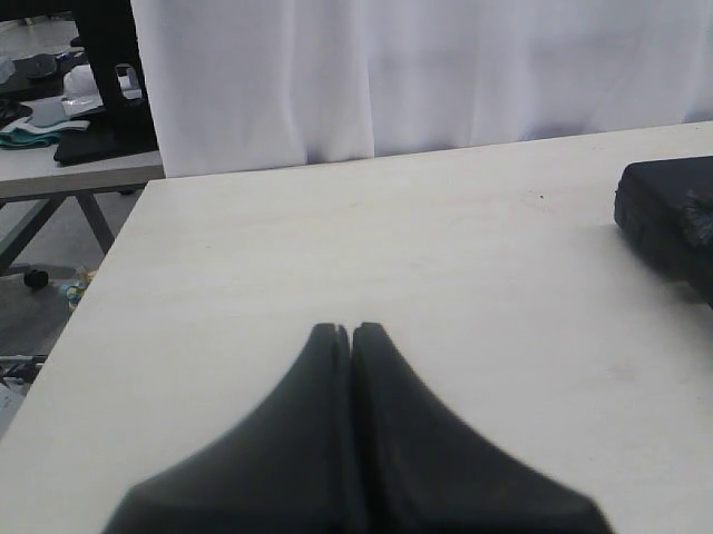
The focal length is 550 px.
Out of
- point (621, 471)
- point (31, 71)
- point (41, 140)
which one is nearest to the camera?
point (621, 471)

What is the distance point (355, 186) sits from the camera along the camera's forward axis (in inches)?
24.66

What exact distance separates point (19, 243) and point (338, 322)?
908mm

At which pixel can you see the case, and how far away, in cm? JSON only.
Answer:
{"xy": [668, 211], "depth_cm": 39.9}

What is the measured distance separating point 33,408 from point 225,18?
423 millimetres

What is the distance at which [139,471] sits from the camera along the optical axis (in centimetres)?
32.7

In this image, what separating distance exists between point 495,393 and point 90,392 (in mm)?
276

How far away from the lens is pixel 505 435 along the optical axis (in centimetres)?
32.5

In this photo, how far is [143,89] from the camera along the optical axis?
76.3 centimetres

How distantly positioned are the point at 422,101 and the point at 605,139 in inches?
8.99

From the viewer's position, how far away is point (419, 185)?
24.25 inches

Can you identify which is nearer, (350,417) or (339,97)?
(350,417)

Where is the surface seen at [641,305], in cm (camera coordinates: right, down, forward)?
(21.3, 4.7, 41.1)

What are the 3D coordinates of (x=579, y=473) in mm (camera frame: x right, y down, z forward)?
(122, 126, 300)

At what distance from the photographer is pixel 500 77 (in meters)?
0.663

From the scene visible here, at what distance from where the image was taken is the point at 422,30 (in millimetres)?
625

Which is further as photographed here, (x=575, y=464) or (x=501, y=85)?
(x=501, y=85)

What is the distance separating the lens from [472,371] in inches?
14.58
